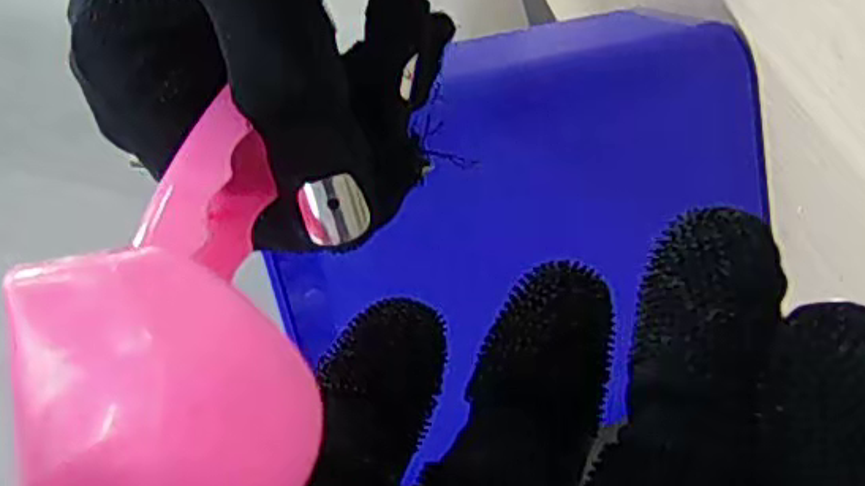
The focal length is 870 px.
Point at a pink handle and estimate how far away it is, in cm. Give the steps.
Pixel: (215, 190)
Edge pixels: (173, 163), (268, 207)
Apparent size = √((268 − 173)² + (207 − 163)²) = 105 px
Actual size ≈ 2.4 cm
Depth = focal length × actual size ÷ apparent size = 870 × 2.4 ÷ 105 = 19.9 cm
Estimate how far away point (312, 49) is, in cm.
18.7
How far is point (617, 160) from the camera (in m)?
0.411
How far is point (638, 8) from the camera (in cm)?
52.6
